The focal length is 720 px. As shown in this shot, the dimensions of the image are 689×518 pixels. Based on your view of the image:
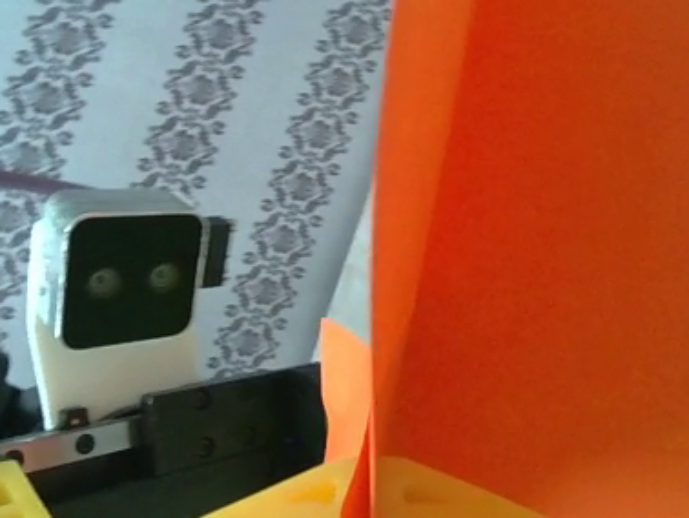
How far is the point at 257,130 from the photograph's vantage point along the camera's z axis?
2.433 feet

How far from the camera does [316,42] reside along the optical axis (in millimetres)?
745

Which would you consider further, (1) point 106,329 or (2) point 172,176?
(2) point 172,176

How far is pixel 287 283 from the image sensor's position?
2.508ft

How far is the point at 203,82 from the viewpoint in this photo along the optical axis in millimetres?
722

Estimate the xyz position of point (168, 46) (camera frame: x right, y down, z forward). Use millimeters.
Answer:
(-175, -212, 709)

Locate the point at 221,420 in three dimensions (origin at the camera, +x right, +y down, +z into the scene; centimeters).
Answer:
(-3.6, 4.7, 21.5)

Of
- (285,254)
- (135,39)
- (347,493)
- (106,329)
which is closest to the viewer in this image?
(347,493)

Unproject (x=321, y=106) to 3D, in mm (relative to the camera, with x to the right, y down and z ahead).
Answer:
(-24, -161, 754)

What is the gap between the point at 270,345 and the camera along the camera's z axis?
0.77m

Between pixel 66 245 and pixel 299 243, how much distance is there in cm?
58.4

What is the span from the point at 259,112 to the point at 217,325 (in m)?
0.23

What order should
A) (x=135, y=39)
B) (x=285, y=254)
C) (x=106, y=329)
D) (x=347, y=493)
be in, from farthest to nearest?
(x=285, y=254) > (x=135, y=39) > (x=106, y=329) > (x=347, y=493)

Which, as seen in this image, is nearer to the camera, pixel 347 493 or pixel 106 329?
pixel 347 493

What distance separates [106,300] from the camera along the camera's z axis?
19.2 cm

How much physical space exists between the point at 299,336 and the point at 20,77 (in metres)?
0.38

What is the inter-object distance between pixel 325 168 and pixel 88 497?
59.2 cm

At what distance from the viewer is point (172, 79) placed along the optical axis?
0.71 metres

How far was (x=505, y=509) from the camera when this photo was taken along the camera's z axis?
0.07m

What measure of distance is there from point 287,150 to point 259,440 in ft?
1.82

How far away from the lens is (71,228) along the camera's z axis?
178 millimetres

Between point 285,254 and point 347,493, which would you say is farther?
point 285,254

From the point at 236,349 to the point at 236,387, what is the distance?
1.807ft
